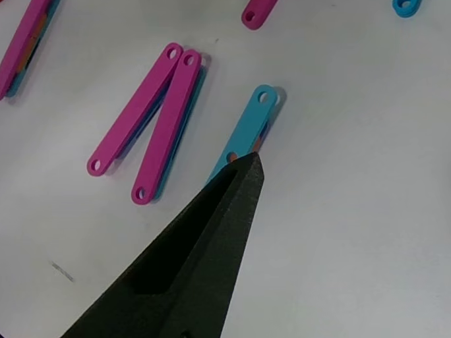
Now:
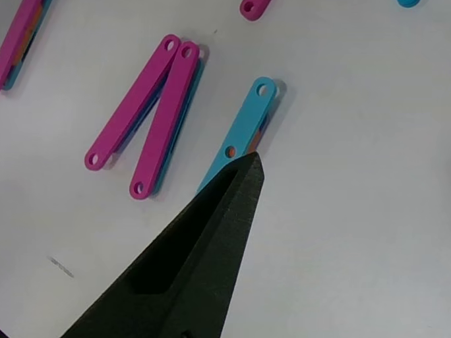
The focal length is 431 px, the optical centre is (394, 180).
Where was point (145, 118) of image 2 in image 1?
[147, 125]
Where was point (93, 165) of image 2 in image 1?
[95, 170]
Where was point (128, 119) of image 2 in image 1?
[130, 126]
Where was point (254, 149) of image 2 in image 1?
[254, 151]
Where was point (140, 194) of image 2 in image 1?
[142, 199]
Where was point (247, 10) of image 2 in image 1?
[248, 20]
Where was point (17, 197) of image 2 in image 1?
[19, 203]
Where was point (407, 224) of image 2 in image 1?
[405, 228]
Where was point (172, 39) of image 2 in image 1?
[174, 48]
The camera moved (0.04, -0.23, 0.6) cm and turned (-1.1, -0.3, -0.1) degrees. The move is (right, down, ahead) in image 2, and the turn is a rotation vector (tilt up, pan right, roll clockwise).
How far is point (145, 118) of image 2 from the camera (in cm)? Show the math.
Match in image 1: (147, 125)
Lens distortion: small
With the camera's turn undone = (147, 125) rotated by (1.1, 0.3, 0.1) degrees = (149, 116)
Parallax in x = 149 - 145 = 4 px, too small to triangulate
Estimated depth: about 35.2 cm
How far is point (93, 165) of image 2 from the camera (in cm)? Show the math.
Match in image 1: (95, 170)
Lens distortion: small
With the camera's turn undone = (95, 170) rotated by (1.1, 0.3, 0.1) degrees = (98, 161)
Parallax in x = 98 - 93 = 5 px, too small to triangulate
Estimated depth: about 34.7 cm
